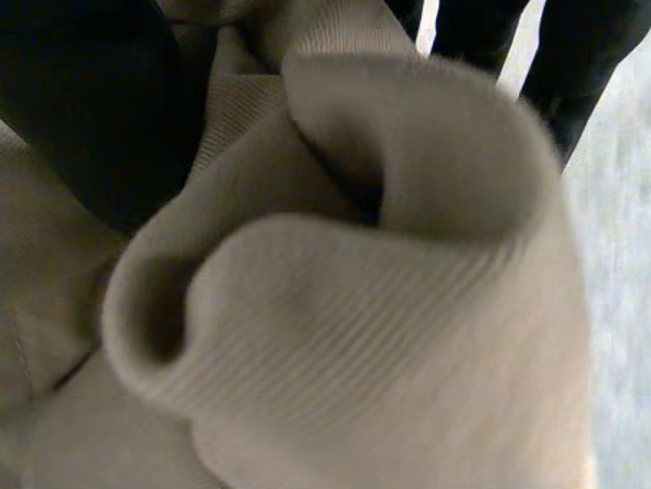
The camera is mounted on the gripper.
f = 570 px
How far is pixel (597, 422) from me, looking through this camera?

Approx. 18.5 in.

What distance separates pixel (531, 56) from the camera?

Approx. 20.7 in.

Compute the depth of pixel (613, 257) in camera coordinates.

Approx. 19.6 in.

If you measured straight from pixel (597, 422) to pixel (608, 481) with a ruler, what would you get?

Approx. 1.9 in.

